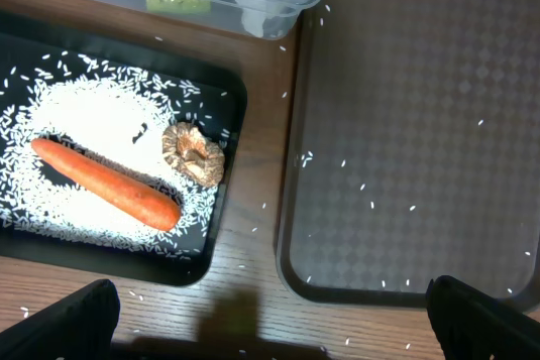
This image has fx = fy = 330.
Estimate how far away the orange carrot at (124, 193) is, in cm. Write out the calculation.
True size ≈ 13.8 cm
Edges: (32, 148), (177, 220)
Apparent size = √((177 − 32)² + (220 − 148)²) = 162 px
Depth = focal length × true size ÷ apparent size = 330 × 13.8 ÷ 162 = 28.1 cm
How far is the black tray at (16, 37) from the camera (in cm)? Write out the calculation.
True size ≈ 20.1 cm
Edges: (50, 263), (101, 36)
Apparent size = √((101 − 50)² + (263 − 36)²) = 233 px
Depth = focal length × true size ÷ apparent size = 330 × 20.1 ÷ 233 = 28.5 cm
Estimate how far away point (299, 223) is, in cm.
31.8
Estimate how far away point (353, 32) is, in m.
0.315
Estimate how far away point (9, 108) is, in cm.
28.3
